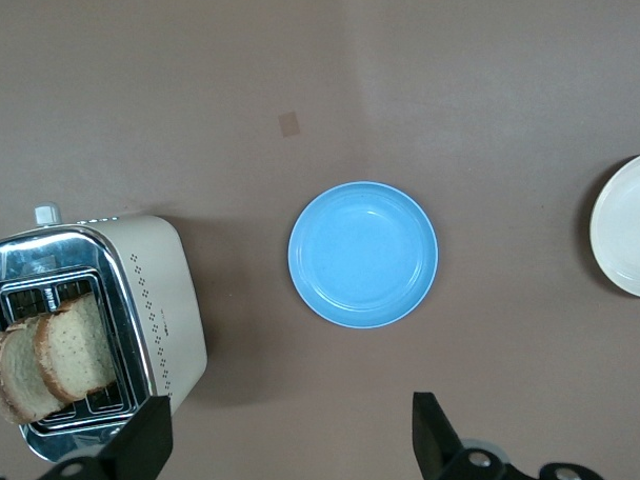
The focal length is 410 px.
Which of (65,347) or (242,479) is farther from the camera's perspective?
(242,479)

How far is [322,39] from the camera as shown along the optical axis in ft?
1.75

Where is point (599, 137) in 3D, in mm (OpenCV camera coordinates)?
(369, -136, 536)

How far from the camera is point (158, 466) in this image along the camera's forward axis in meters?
0.14

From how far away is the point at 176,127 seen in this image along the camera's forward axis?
1.817 ft

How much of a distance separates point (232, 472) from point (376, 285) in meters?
0.37

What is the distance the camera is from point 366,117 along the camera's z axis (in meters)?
0.54

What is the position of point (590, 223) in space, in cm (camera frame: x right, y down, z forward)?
(36.6, -2.2, 54.9)

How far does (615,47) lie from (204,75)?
532 mm

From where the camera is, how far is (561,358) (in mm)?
573

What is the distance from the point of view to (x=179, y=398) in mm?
479

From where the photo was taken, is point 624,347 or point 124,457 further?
point 624,347

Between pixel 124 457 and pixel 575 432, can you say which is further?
pixel 575 432

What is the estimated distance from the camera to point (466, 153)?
0.55m

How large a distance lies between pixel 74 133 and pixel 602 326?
78.3 centimetres

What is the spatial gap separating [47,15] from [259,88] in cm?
29.7

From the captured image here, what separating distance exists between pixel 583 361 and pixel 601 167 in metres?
0.27

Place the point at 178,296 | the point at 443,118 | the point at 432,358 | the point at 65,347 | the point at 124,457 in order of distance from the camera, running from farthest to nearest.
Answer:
the point at 432,358
the point at 443,118
the point at 178,296
the point at 65,347
the point at 124,457

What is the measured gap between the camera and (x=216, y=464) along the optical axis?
0.61 meters

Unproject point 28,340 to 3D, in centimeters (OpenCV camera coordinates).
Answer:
(-28.8, 9.9, 39.7)

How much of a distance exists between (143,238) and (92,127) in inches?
8.24

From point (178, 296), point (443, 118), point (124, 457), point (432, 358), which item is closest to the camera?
point (124, 457)

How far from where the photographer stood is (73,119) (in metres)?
0.56
